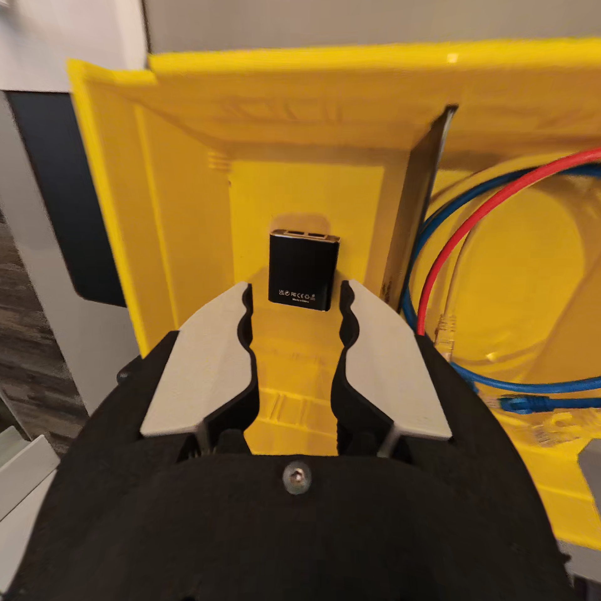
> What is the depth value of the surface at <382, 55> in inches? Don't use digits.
three inches
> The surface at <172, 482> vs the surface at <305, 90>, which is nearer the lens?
the surface at <172, 482>
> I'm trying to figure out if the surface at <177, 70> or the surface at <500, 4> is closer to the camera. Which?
the surface at <177, 70>
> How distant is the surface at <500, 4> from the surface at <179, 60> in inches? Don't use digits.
seven inches
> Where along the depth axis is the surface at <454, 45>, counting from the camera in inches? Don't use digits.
three inches
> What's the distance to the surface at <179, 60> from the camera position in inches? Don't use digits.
three inches
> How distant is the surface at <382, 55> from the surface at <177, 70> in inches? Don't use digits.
three inches
